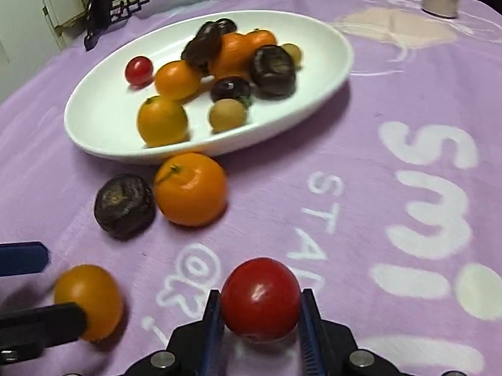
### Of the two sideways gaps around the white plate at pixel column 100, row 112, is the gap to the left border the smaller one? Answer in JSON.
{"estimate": "yes"}

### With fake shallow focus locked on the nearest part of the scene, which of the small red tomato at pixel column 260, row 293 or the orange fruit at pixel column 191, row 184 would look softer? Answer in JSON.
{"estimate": "the orange fruit"}

